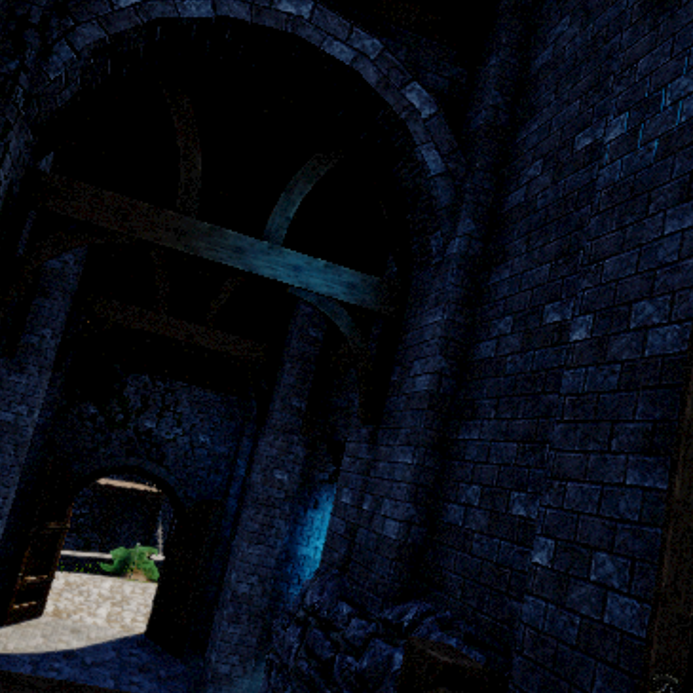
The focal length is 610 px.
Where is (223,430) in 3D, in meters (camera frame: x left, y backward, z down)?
(3.17, -14.84, 2.12)

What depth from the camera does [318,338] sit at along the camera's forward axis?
12.6m

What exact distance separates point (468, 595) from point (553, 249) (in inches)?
116

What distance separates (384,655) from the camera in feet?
16.6

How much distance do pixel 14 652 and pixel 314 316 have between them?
8715mm

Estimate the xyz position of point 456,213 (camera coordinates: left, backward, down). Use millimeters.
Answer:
(-1105, -6757, -1393)

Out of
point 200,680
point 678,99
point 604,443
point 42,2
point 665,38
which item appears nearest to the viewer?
point 604,443

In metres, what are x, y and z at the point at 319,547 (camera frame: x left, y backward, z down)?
(0.62, -12.29, 4.13)

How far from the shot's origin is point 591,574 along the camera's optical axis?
3622 mm

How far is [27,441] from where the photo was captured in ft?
34.9

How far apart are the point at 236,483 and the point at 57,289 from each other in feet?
20.5

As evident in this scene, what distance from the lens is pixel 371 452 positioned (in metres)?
7.07

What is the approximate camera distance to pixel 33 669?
10013 mm

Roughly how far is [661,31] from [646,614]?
375 cm

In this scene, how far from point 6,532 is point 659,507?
43.5 feet

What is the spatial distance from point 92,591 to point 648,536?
16342 mm

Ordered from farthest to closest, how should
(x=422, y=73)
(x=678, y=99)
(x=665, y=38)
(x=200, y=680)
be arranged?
(x=200, y=680), (x=422, y=73), (x=665, y=38), (x=678, y=99)

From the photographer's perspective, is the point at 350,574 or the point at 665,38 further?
the point at 350,574

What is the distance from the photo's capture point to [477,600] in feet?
16.2

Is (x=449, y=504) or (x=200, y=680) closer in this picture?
(x=449, y=504)

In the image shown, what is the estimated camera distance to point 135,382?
14.2 metres

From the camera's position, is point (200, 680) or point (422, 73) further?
point (200, 680)

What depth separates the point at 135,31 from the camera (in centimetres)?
585
